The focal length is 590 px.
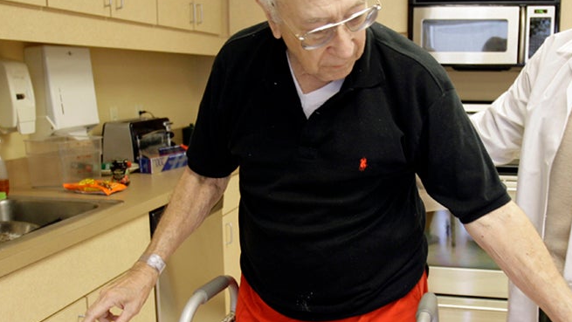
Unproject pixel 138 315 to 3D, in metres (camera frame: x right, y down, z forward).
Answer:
(-0.51, 0.53, 2.08)

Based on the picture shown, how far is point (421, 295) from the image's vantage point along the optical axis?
1.23 metres

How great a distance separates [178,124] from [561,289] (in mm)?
2907

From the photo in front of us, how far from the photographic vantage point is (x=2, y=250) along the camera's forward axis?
154cm

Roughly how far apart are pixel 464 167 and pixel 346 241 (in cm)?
26

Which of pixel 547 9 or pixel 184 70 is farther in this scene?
pixel 184 70

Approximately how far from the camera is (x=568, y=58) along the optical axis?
1285mm

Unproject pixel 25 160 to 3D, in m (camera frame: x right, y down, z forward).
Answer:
(-1.01, 0.00, 2.38)

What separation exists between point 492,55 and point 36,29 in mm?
2234

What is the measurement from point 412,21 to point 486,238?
94.5 inches

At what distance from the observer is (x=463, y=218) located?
3.39 feet

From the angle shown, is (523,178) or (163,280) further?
(163,280)

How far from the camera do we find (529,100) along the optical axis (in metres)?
1.33

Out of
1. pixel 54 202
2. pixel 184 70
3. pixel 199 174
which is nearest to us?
pixel 199 174

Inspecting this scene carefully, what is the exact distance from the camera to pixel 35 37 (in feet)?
6.33

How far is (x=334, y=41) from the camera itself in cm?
97

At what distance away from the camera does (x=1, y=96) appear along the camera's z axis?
2.18 meters

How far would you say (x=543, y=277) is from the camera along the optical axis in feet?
3.12

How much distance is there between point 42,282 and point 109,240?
0.31 metres

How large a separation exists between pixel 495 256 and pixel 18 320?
3.96 feet

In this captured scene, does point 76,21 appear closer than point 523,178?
No

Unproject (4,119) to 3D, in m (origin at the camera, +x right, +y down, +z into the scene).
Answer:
(-1.01, -0.15, 2.19)

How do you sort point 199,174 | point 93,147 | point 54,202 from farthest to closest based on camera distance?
point 93,147
point 54,202
point 199,174
